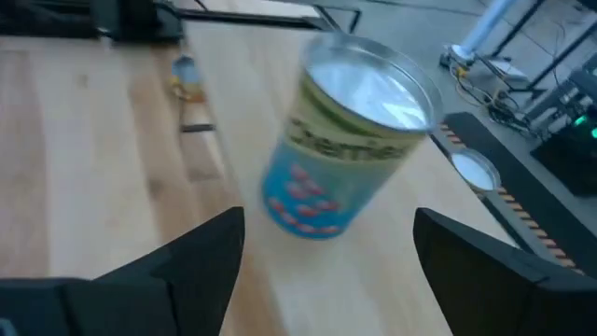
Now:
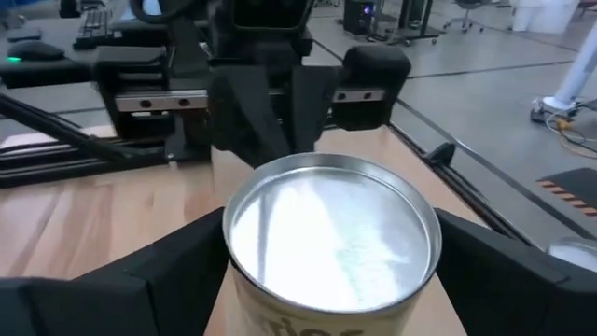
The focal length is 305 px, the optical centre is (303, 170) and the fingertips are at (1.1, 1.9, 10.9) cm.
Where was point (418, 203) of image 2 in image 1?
[429, 89]
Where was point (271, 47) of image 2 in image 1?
out of view
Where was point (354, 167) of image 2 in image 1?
[389, 57]
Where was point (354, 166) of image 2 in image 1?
[389, 57]
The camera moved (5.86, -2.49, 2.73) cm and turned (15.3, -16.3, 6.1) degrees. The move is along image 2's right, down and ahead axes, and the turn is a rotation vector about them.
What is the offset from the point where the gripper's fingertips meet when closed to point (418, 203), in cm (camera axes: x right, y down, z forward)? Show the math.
In image 1: (429, 89)
Lens distortion: small
Without the rotation = (429, 89) rotated by (-15.3, 16.3, -6.1) degrees = (532, 147)
Disparity in x = 532 - 418 = 114 px
Pixels from centre = 532 - 303 = 229 px
Depth = (focal length * move right - pixels from centre * move ahead) / disparity = (305 * 5.86 - 229 * 2.73) / 114 = (1787.3 - 625.17) / 114 = 1162.13 / 114 = 10.2 cm
Right of the camera = (x - centre x) * depth / focal length = (418 - 303) * 10.2 / 305 = 3.8 cm
Down from the camera = (y - centre y) * depth / focal length = (203 - 170) * 10.2 / 305 = 1.1 cm
From the fingertips = (right, down, depth) - fingertips = (3.8, 1.1, 10.2) - (1.1, 1.9, 10.9) = (2.7, -0.8, -0.7) cm
Between the fingers? maybe
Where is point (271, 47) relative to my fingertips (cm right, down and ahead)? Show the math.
In image 1: out of view, so can't triangulate
Depth by eye ~ 18.7 cm
Right of the camera = (x - centre x) * depth / focal length = (271 - 303) * 18.7 / 305 = -2.0 cm
Down from the camera = (y - centre y) * depth / focal length = (47 - 170) * 18.7 / 305 = -7.5 cm
From the fingertips = (right, down, depth) - fingertips = (-2.0, -7.5, 18.7) - (1.1, 1.9, 10.9) = (-3.1, -9.4, 7.8) cm
Between the fingers? no
